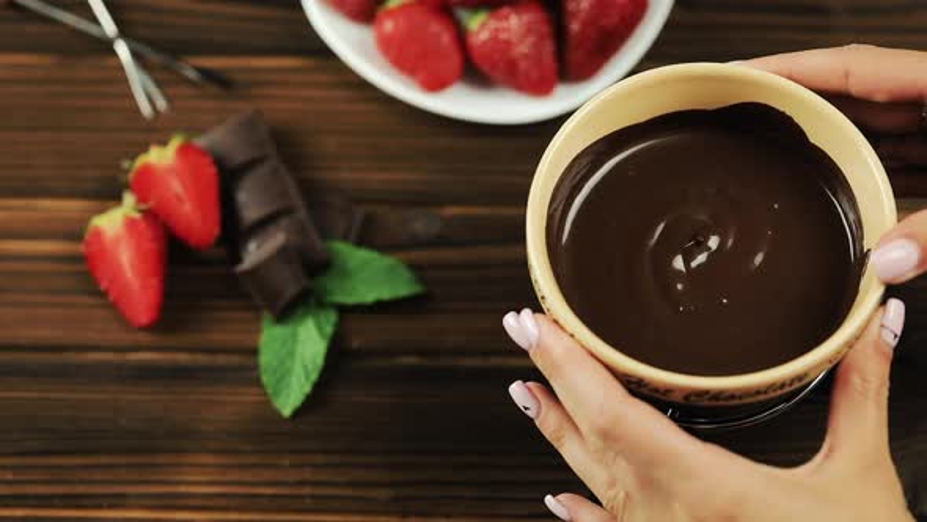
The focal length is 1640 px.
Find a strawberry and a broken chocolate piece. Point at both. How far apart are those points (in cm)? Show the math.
Strawberry: at (128, 260), depth ≈ 61.4 cm
Broken chocolate piece: at (274, 274), depth ≈ 60.5 cm
Difference in the image plane ≈ 5.6 cm
Depth difference = 61.4 - 60.5 = 0.9 cm
Total distance = √(difference in the image plane² + depth difference²) = √(5.6² + 0.9²) = 5.7 cm
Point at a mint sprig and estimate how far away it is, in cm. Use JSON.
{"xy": [321, 319], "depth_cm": 61.6}
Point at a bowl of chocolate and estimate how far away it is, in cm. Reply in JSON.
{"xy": [709, 239], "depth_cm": 48.9}
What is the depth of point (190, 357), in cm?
62.1
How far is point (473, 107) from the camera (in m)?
0.616
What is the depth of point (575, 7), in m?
0.608
